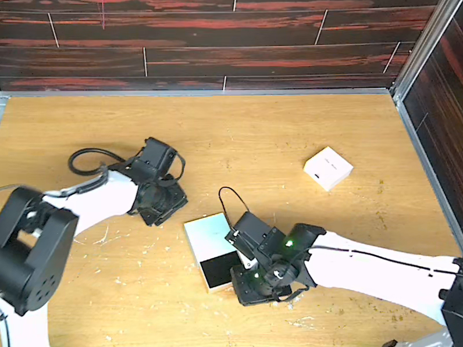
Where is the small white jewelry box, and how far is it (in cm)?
(327, 169), 103.0 cm
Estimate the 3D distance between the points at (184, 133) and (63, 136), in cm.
32.2
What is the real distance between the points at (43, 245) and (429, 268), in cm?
44.4
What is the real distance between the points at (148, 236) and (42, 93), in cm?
56.2
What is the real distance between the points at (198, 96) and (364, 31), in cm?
46.2
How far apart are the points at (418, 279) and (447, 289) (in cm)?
3.1
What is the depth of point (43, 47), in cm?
112.3
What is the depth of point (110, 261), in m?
0.92
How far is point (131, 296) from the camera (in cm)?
87.1
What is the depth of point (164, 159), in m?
0.79
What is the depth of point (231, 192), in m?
0.80
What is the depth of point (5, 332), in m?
0.57
